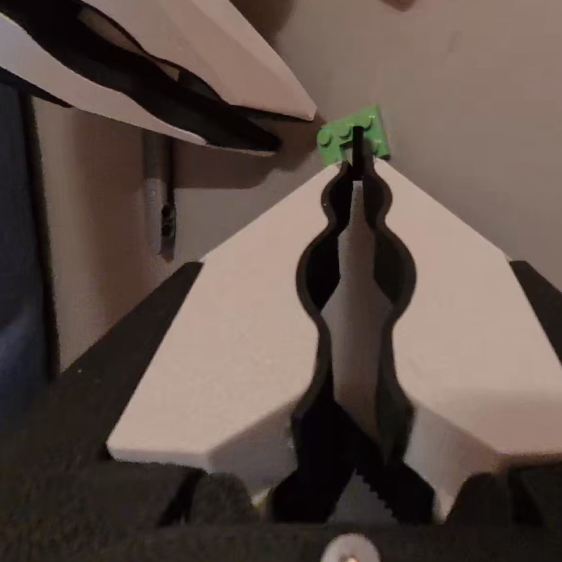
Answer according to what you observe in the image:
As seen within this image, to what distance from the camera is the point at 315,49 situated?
0.532 ft

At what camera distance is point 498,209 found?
133 millimetres

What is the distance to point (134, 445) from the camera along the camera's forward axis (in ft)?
0.233

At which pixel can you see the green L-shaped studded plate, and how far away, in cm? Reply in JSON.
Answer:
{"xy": [354, 136], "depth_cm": 15.0}

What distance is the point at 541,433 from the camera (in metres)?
0.065

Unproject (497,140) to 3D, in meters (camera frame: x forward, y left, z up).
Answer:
(0.129, -0.060, 0.039)

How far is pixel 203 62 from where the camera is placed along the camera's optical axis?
0.136 m

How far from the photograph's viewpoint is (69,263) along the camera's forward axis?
0.283 m

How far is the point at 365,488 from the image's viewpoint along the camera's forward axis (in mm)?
182

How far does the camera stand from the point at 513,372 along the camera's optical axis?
7.2 centimetres
